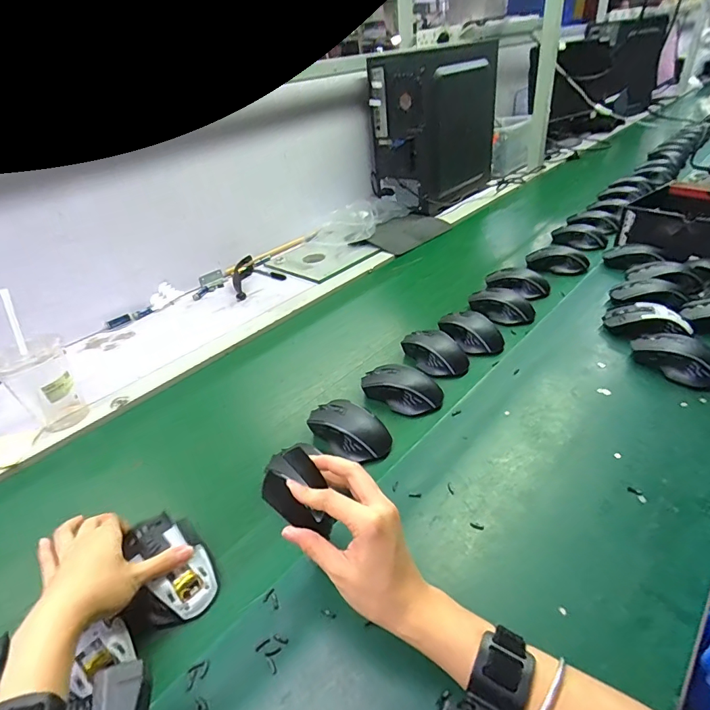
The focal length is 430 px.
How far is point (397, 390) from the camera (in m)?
0.597
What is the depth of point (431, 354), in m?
0.660
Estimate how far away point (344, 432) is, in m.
0.541
